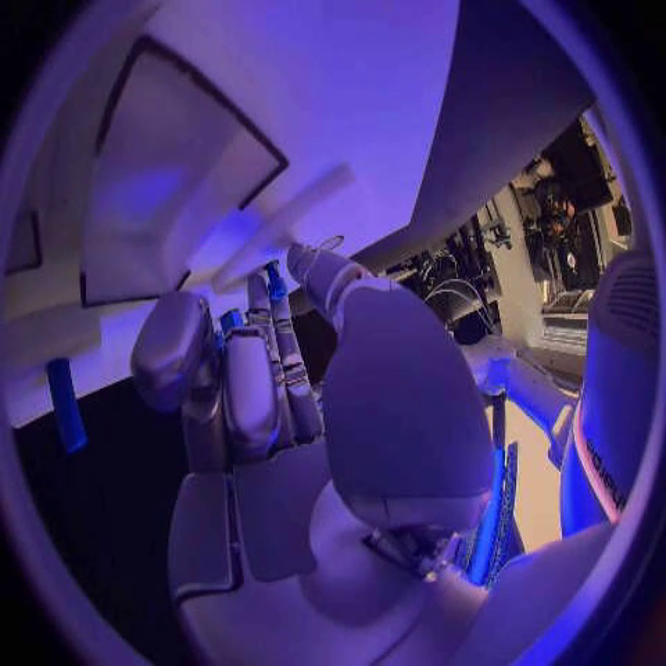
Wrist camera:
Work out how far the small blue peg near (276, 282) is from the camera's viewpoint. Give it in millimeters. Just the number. 126
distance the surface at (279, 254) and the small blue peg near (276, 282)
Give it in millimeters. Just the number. 16
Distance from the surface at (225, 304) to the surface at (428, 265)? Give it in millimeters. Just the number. 1420
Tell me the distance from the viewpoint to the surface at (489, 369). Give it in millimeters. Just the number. 366
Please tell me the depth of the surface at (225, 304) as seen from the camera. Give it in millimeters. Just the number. 153
